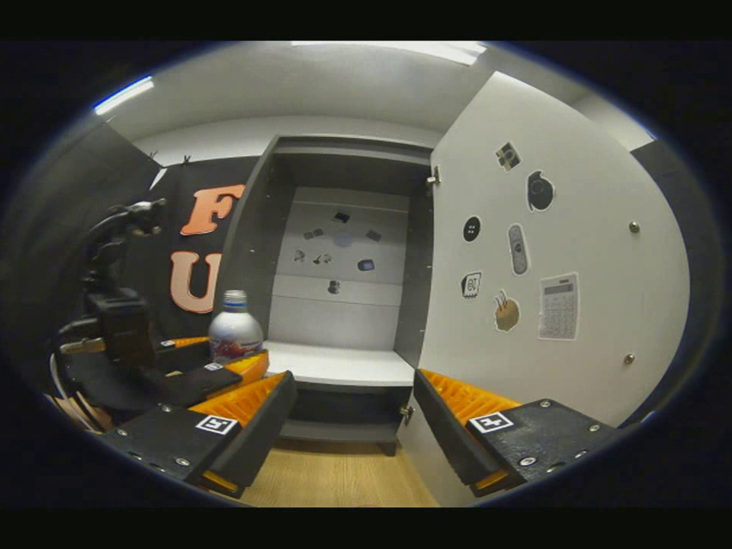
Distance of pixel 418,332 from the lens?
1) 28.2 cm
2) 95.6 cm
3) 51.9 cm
3
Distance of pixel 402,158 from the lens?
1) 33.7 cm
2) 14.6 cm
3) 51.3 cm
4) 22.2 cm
3
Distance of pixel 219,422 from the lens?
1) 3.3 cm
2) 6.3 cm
2
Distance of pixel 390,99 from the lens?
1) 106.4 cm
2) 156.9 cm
2
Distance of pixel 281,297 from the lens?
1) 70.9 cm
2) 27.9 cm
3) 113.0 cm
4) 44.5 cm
1
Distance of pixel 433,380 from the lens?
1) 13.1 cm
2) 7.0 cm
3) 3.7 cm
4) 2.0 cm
1
